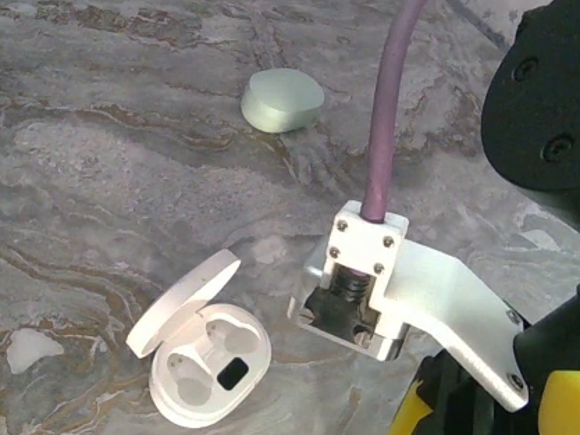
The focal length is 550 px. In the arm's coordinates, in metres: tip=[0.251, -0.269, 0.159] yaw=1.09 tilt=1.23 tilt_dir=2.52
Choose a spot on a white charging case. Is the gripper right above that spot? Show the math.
White charging case: at (214, 350)
Going straight down, the gripper lands: below the image
Gap right in the image ~ 0.027 m
Gap up in the image ~ 0.076 m
Image right, in the arm's axes = (cos(yaw), sin(yaw)) = (cos(1.09), sin(1.09)) = (0.462, 0.887)
Image up, in the arm's axes = (-sin(yaw), cos(yaw)) = (-0.887, 0.462)
Move = gap right * image right + gap up * image up = 0.027 * (0.462, 0.887) + 0.076 * (-0.887, 0.462) = (-0.055, 0.059) m
New position = tip + move = (0.251, -0.269) + (-0.055, 0.059) = (0.196, -0.210) m
Length of the move = sqrt((-0.055)**2 + 0.059**2) = 0.081 m
Lined up (within 0.02 m)? 0.081 >= 0.02, so no
